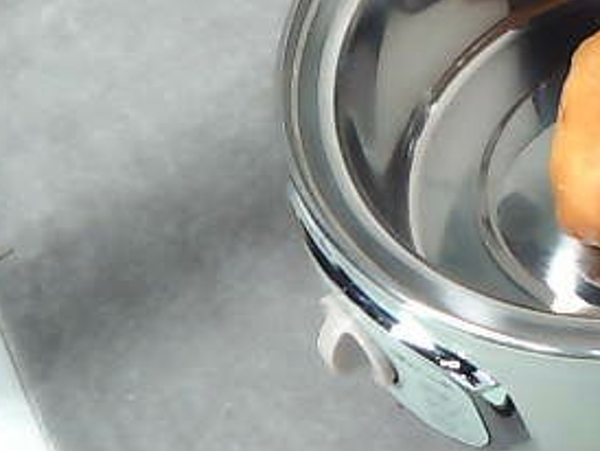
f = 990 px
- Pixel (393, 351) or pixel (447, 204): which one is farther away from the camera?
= pixel (447, 204)
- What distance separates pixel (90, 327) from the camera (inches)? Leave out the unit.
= 19.6
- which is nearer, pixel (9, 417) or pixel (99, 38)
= pixel (9, 417)
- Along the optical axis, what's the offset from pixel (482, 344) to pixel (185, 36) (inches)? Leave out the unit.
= 11.9
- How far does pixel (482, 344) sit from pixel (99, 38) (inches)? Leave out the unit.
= 15.5
